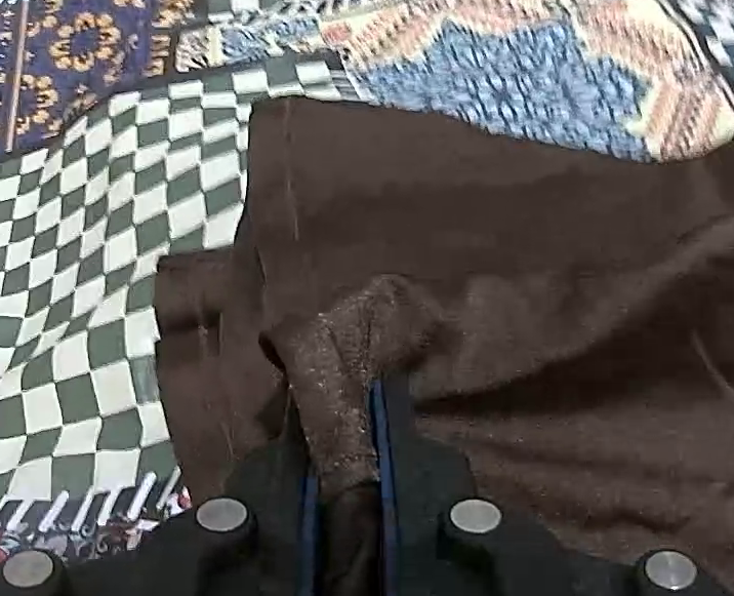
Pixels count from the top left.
What's the depth to point (617, 229) in centimeters? Roughly is fine. Digits only.
18
From the camera, how far is point (380, 85) in centimeters? Roughly is fine. Digits only.
26
How far is it from point (520, 553) over to point (617, 229) in centimeters? Roughly is fine. Digits only.
13
what is distance of point (107, 449) to the camera
I need it in centimeters. Roughly is fine. Digits only.
17
Say whether point (371, 45) is located less than 20 centimeters from the camera that shot this. Answer yes or no.
no
